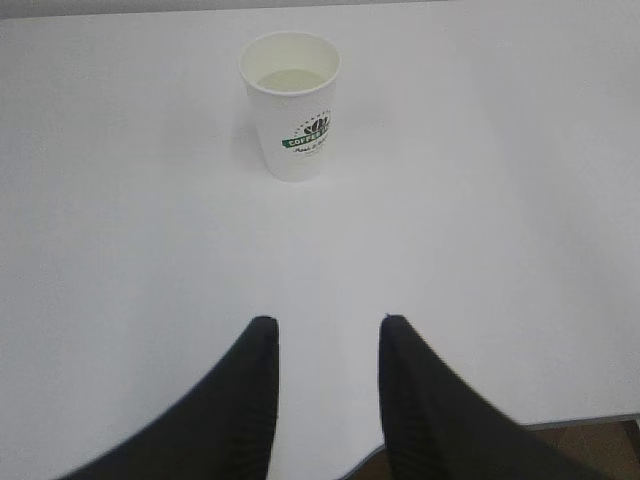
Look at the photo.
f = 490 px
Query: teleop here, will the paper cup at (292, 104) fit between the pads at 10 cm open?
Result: yes
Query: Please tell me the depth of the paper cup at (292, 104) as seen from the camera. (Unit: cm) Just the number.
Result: 39.4
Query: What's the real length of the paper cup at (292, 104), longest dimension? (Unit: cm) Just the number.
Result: 13.3
